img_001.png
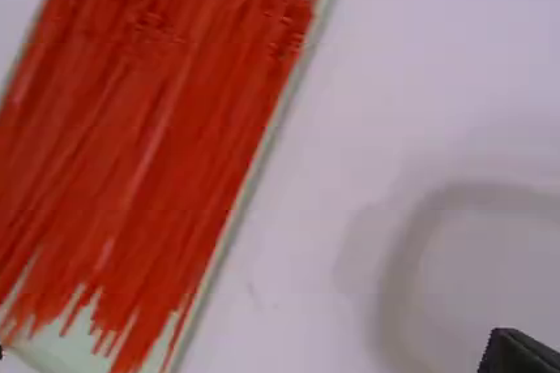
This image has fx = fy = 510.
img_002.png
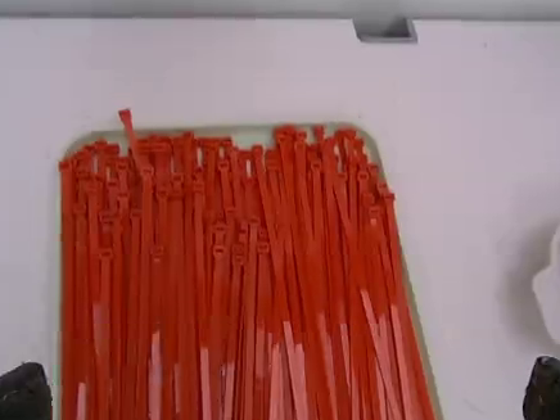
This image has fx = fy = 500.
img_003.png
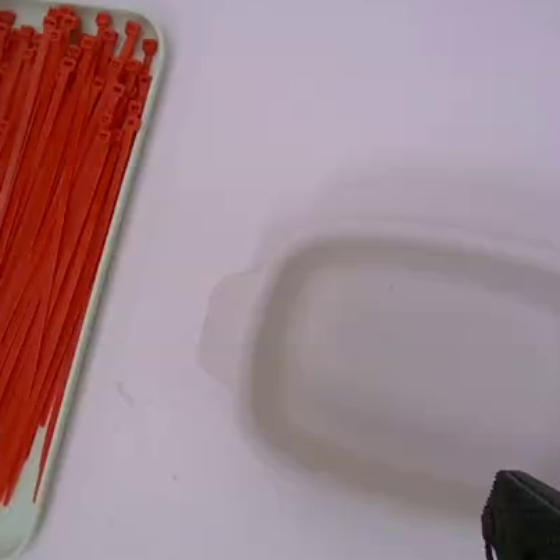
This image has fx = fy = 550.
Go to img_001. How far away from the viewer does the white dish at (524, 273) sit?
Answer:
302 millimeters.
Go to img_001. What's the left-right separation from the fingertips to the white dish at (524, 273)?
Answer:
169 millimeters right.
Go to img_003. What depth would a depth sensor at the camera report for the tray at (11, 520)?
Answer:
358 millimeters.
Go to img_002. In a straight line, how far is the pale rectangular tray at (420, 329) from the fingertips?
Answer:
316 millimeters.
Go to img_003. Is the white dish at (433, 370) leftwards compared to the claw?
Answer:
No.
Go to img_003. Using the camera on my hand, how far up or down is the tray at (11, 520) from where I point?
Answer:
210 millimeters down.
